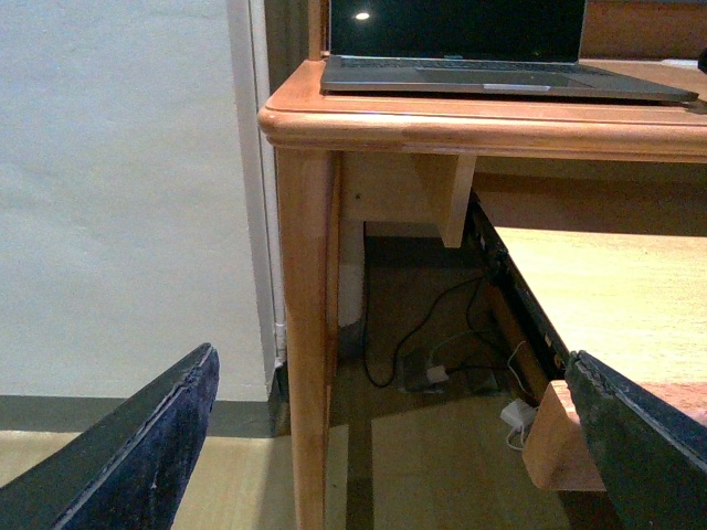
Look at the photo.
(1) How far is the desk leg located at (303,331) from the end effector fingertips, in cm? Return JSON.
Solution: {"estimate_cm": 30.8}
